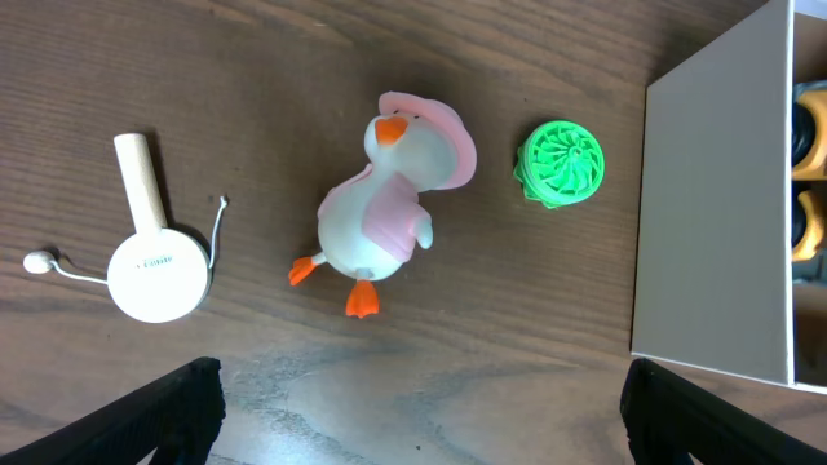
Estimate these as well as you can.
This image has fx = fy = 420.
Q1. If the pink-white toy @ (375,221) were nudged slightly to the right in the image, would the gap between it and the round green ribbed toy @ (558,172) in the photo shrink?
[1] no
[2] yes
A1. 2

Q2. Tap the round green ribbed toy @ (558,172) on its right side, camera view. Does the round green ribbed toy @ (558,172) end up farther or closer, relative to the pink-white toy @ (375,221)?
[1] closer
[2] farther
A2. 1

